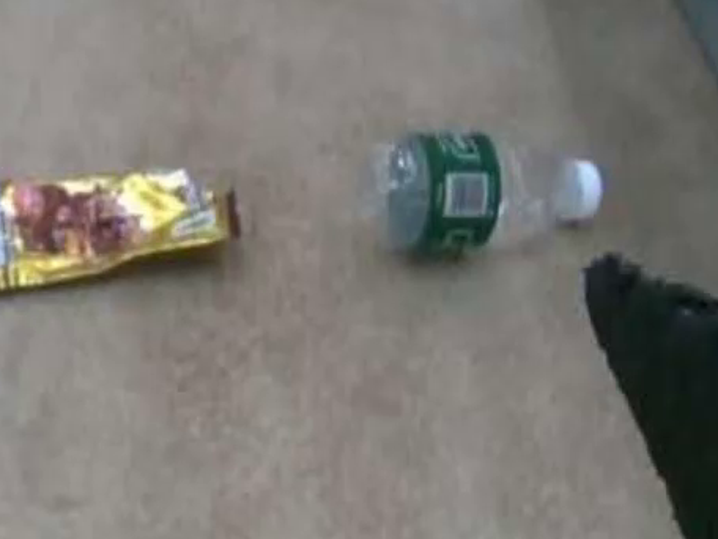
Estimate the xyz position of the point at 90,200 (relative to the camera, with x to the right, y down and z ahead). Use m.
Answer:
(-0.188, -0.036, 0.515)

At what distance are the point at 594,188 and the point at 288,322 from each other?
23.0cm

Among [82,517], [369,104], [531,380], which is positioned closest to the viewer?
[82,517]

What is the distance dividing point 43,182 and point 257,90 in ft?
0.62

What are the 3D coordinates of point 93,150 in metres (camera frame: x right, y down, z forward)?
(-0.206, -0.069, 0.571)

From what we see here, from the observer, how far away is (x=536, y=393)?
1.635 feet

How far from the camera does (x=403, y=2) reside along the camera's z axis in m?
0.76

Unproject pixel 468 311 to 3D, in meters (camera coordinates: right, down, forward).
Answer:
(0.069, 0.021, 0.531)

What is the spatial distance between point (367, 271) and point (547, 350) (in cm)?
12.0

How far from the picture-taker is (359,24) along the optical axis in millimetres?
721

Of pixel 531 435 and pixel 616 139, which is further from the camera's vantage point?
pixel 616 139

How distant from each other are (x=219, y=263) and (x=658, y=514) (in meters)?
0.29

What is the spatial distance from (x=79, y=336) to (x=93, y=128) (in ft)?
0.56

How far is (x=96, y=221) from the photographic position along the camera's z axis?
50.8cm

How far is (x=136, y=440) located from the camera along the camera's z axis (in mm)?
430

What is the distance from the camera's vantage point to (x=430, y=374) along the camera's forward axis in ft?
1.62

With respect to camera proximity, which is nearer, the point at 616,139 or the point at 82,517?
the point at 82,517

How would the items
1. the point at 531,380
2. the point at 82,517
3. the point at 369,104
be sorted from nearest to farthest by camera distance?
the point at 82,517, the point at 531,380, the point at 369,104

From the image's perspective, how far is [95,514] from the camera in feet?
1.31

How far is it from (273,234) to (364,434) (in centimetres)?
14.1

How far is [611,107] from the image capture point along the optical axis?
2.271 ft

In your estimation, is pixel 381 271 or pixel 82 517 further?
pixel 381 271

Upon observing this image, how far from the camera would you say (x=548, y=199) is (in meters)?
0.57
